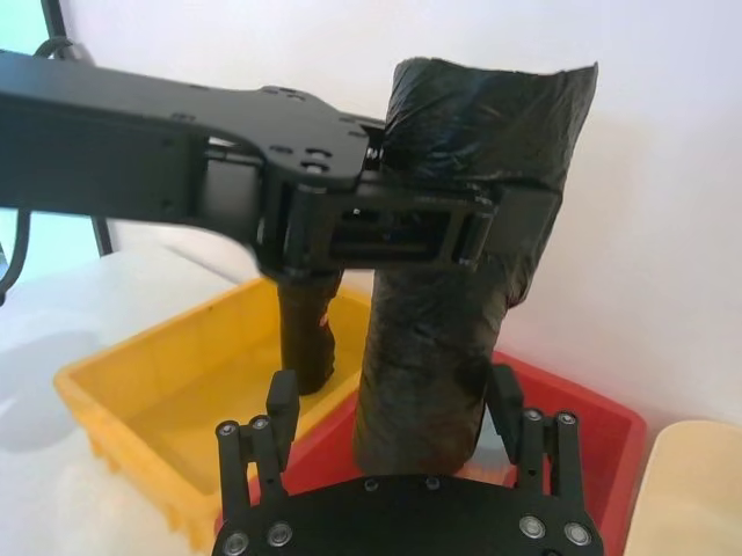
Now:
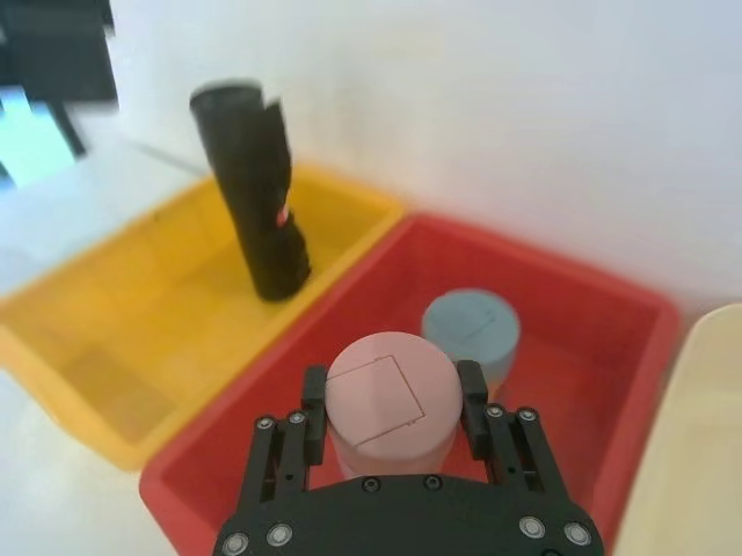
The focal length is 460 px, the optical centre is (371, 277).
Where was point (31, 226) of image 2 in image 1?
[70, 308]
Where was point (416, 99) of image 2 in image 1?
hidden
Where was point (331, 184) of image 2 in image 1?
[360, 300]
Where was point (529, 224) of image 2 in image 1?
[524, 346]
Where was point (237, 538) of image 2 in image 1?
on the gripper
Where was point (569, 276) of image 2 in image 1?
[559, 388]
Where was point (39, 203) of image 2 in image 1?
[78, 288]
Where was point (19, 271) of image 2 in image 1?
[57, 346]
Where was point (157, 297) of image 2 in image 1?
[191, 381]
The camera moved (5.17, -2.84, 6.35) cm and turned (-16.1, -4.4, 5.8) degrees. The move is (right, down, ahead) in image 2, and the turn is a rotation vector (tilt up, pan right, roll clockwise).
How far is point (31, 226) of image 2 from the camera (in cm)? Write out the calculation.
Same point in image 1: (70, 308)
Lens distortion: small
Without the rotation = (70, 308) rotated by (16.1, 4.4, -5.8) degrees = (113, 207)
Parallax in x = 113 - 31 = 82 px
Pixels from centre = 113 - 371 = -258 px
Depth = (focal length × move right - pixels from centre × move ahead) / parallax = (460 × 5.17 - (-258) × 6.35) / 82 = (2378.2 - (-1638.3)) / 82 = 4016.5 / 82 = 49.0 cm
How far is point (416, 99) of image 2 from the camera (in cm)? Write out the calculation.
Same point in image 1: hidden, so can't triangulate
Estimated depth ≈ 30.8 cm
